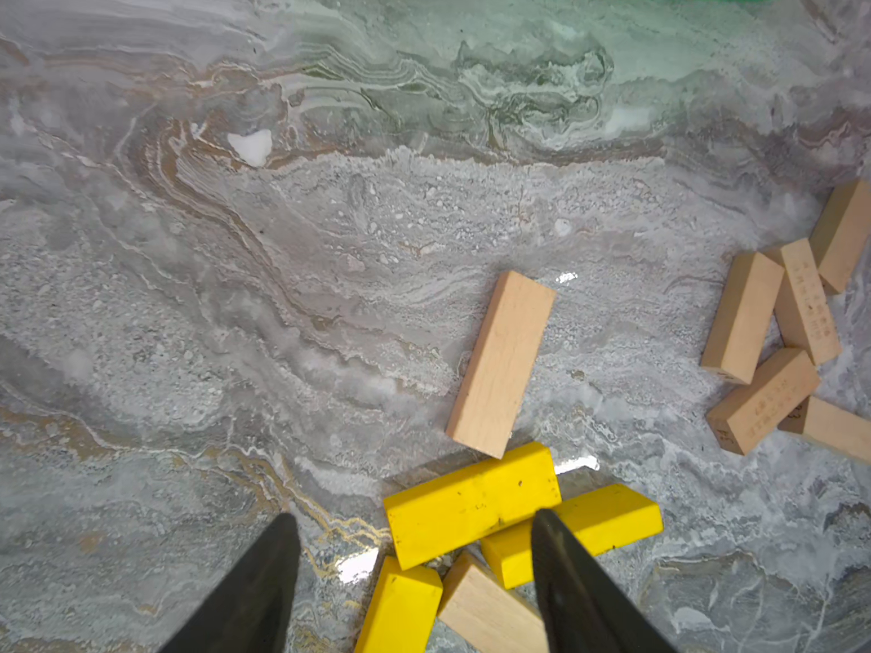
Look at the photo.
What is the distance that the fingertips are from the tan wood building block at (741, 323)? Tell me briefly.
That's about 24.5 cm.
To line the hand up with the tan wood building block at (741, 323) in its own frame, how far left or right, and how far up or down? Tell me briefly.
The gripper should go 19.9 cm right and 2.1 cm down.
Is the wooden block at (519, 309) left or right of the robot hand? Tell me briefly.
Pretty sure it's right.
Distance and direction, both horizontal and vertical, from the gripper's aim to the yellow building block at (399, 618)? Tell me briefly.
Adjust 0.8 cm left and 11.6 cm down.
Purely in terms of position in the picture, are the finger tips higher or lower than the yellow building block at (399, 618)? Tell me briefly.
In the picture, the finger tips appear higher than the yellow building block at (399, 618).
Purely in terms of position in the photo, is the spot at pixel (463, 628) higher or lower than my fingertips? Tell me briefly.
In the photo, the spot at pixel (463, 628) appears lower than the fingertips.
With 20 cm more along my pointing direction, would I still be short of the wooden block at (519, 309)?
no
